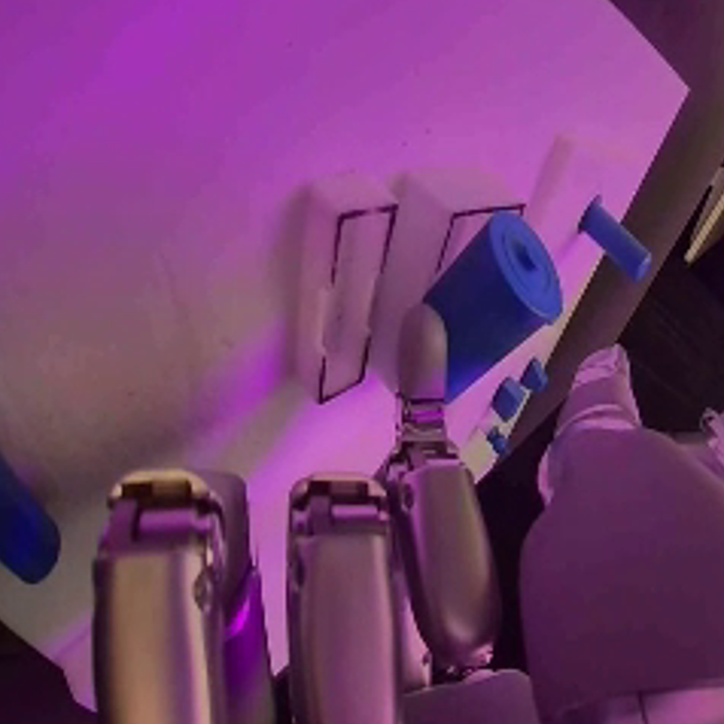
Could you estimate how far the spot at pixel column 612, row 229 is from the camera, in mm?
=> Its depth is about 186 millimetres.
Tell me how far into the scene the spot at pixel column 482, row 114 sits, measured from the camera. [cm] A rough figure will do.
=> It's roughly 12 centimetres from the lens.
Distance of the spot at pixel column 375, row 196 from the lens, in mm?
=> Around 103 millimetres.
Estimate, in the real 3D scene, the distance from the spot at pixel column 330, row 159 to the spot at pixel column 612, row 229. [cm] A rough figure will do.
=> roughly 16 centimetres
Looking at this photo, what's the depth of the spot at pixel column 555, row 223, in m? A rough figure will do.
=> 0.18 metres.
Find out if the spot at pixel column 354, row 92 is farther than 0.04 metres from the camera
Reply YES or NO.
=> YES
